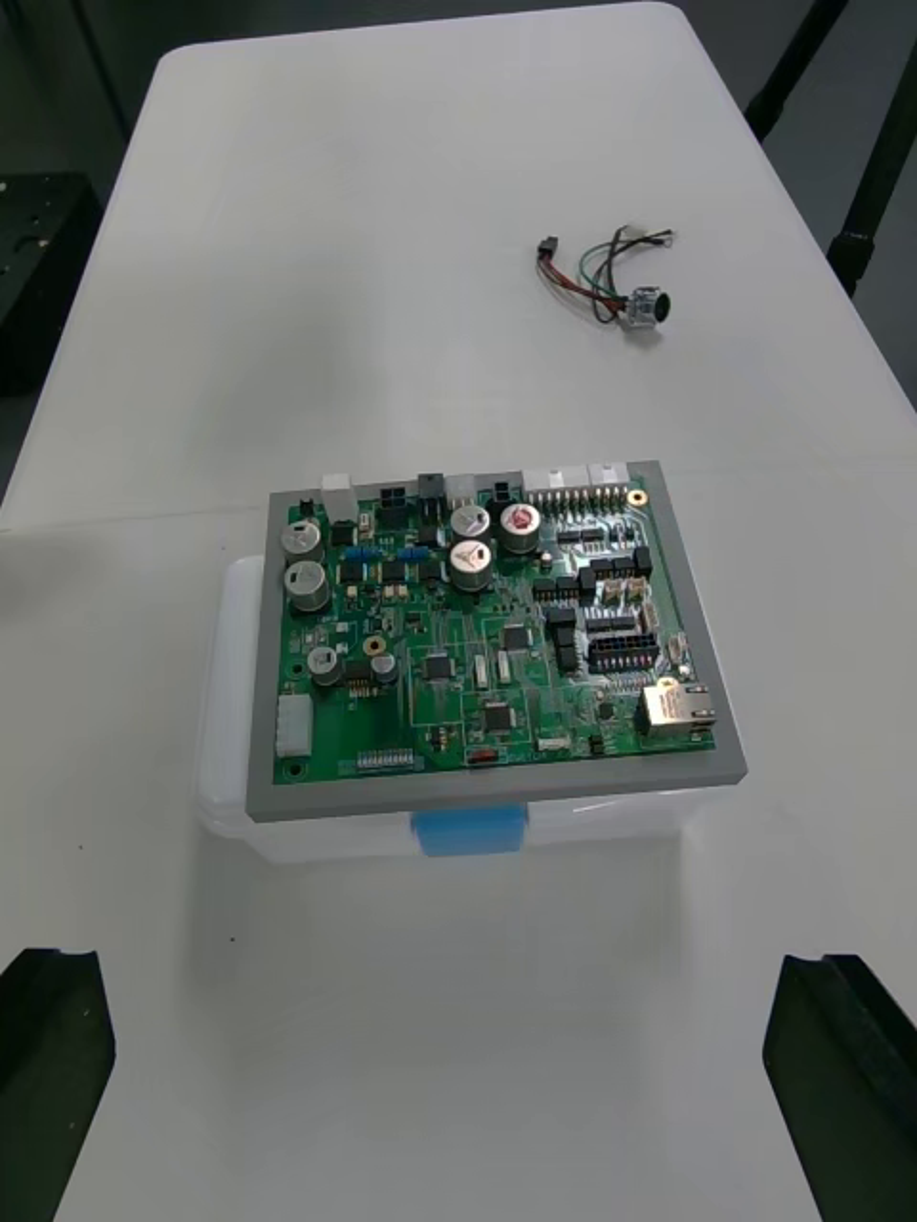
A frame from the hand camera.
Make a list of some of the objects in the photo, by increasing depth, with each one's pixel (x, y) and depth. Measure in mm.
gray rectangular tray: [723, 764]; 285 mm
green circuit board: [405, 671]; 311 mm
clear plastic box: [226, 720]; 336 mm
connector with wires: [644, 306]; 633 mm

